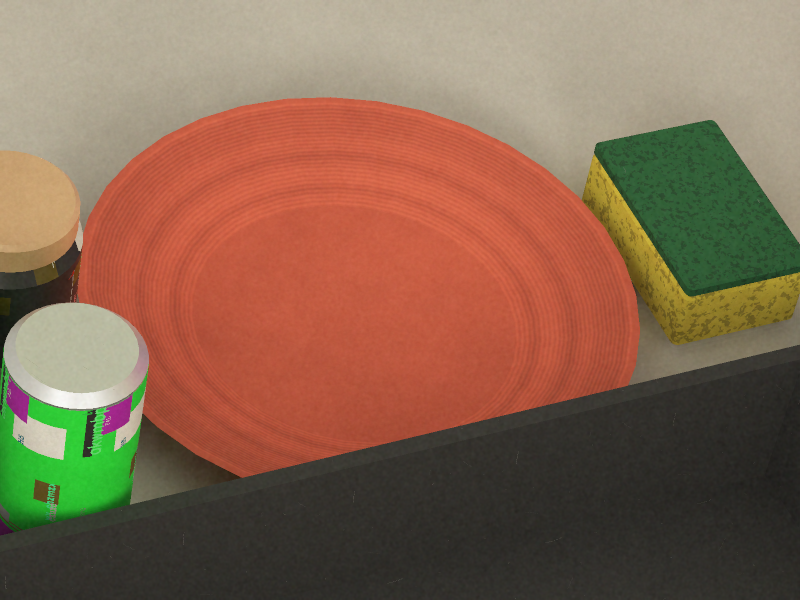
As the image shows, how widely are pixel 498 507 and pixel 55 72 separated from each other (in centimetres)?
32.4

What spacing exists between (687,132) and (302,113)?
0.565ft

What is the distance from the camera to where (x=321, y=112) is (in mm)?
1498

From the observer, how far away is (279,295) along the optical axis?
1438 millimetres

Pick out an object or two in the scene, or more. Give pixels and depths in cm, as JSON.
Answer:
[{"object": "sponge", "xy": [694, 231], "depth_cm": 145.4}, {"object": "plate", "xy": [351, 281], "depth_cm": 145.0}]

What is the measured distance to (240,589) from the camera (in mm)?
1308

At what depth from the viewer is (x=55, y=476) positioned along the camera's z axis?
4.046ft

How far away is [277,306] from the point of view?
1.433 metres

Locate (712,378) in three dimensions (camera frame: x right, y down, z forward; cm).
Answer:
(12.5, 3.1, 134.1)

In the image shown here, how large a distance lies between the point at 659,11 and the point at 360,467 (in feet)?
1.351

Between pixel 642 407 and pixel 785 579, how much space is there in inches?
3.95

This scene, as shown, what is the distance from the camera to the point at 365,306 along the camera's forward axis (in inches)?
56.72

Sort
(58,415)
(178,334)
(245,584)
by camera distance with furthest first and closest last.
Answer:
(178,334) → (245,584) → (58,415)

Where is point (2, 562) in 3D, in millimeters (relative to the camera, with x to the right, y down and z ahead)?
(-146, 96, 1232)

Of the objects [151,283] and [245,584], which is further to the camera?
[151,283]

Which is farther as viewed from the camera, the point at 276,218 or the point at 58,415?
the point at 276,218

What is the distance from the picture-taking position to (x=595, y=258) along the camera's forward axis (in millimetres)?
1460

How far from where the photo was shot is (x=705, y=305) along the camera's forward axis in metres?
1.442
